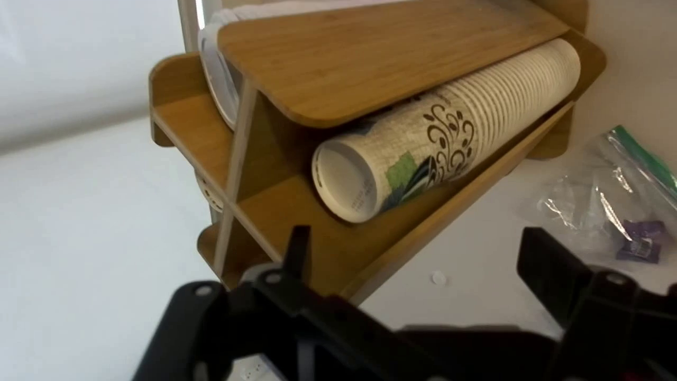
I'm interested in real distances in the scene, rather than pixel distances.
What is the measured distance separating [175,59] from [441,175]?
212 mm

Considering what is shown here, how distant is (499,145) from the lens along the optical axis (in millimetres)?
331

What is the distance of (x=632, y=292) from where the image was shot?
4.21 inches

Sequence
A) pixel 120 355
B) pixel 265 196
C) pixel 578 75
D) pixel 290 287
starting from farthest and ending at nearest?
pixel 120 355 → pixel 578 75 → pixel 265 196 → pixel 290 287

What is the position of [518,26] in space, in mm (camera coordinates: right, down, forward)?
(177, -167, 390)

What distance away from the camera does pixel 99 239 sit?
875 mm

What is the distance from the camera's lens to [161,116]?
302 mm

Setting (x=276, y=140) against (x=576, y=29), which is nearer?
(x=276, y=140)

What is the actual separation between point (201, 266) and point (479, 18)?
1.001m

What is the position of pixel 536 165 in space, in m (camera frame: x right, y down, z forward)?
(0.290, -0.039, 0.577)

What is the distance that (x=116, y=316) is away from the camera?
3.261 feet

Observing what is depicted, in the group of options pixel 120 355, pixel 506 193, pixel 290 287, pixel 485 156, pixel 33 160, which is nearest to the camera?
pixel 290 287

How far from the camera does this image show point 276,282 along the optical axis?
0.111 metres

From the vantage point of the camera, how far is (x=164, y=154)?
89.8 centimetres

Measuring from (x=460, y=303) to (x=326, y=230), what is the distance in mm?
603

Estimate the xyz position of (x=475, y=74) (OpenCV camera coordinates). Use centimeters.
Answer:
(11.1, -9.7, 32.0)

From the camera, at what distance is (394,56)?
0.262 meters

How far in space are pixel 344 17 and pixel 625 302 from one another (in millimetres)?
243

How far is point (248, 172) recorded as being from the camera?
0.254m

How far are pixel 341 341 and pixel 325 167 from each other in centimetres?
19.2

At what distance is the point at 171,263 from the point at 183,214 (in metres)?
0.148

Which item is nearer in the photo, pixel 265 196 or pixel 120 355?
pixel 265 196

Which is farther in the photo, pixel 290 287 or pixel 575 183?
pixel 575 183
